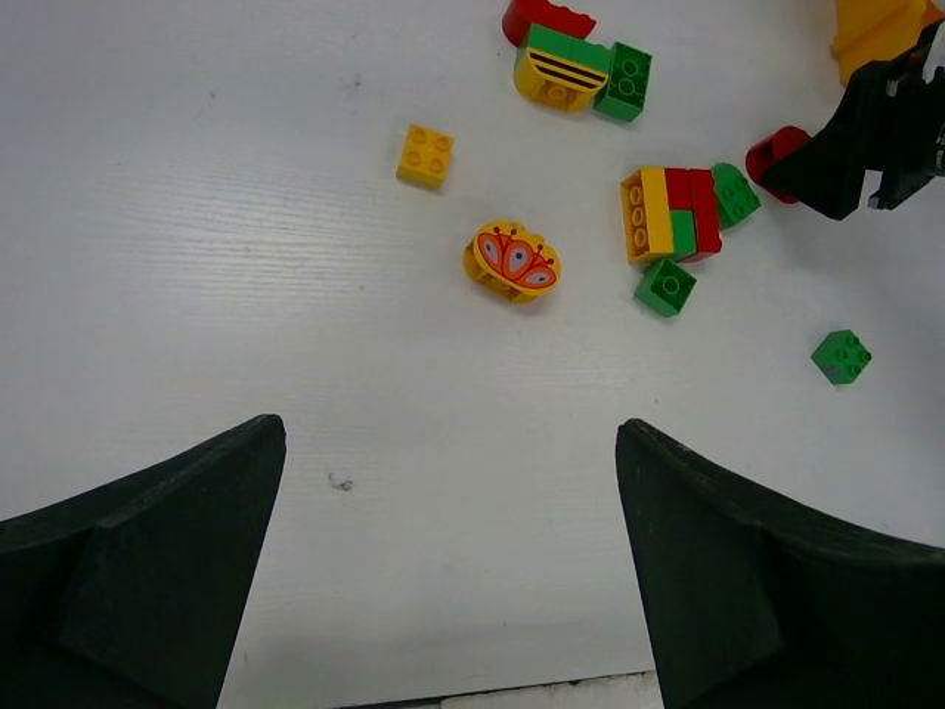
Q1. To make space for a caption beside the small yellow brick at pixel (x=428, y=148), away from the small green brick at pixel (x=665, y=288), should the image be padded on the right or left edge?
A1. Left.

Q2. In the camera image, which way should you not move to go from the small green brick at pixel (x=665, y=288) toward the small yellow brick at pixel (x=428, y=148), right or left?
A2. Right.

Q3. Printing this photo line by line beginning at the top, would the small green brick at pixel (x=665, y=288) start printing later than the small yellow brick at pixel (x=428, y=148)?
A3. Yes.

